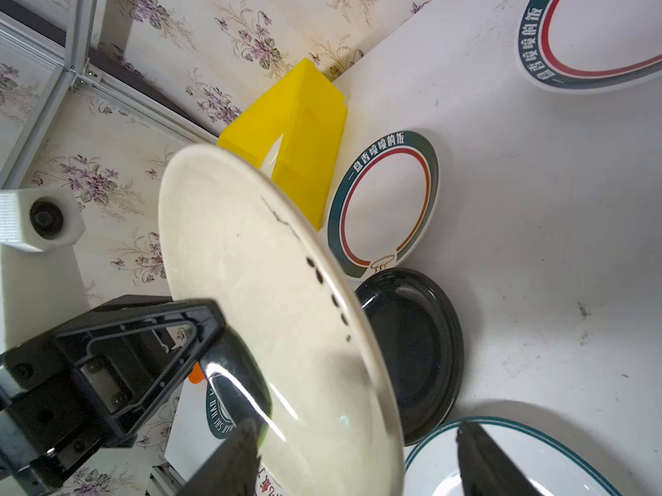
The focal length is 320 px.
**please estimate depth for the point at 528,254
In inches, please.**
9.5 in.

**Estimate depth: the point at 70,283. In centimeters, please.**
19.6 cm.

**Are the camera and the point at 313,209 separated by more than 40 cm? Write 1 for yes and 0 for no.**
1

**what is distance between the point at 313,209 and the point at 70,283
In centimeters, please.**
31.8 cm.

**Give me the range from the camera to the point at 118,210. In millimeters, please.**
756 mm.

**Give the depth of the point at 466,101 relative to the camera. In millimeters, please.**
342 mm.

